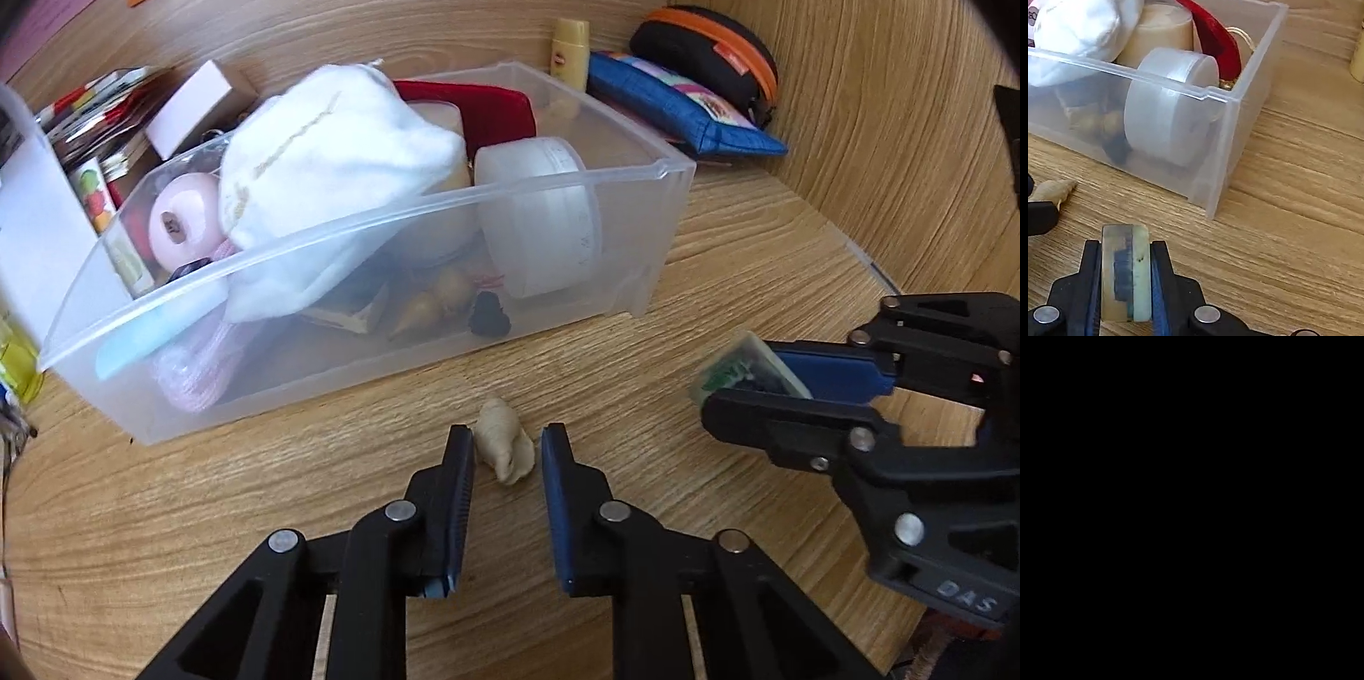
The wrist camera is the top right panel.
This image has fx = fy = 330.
Check whether the desk at column 1312, row 270 lies at a greater depth than the small rectangular block at column 1123, row 271. Answer yes or no.
Yes.

Check whether point column 1044, row 130 lies at a greater depth than point column 1169, row 146. Answer yes or no.
Yes.

Check whether point column 1344, row 300 lies at a greater depth than point column 1069, row 194. Answer yes or no.
No.

Depth of point column 1151, row 142 from the viewer in inches? Just the number.
6.6

how far away is the desk at column 1312, row 270 from the small rectangular block at column 1123, row 271
I need it in inches. Just the number.
4.3

Distance of point column 1070, row 232 from the lens in inches? Just the number.
6.5

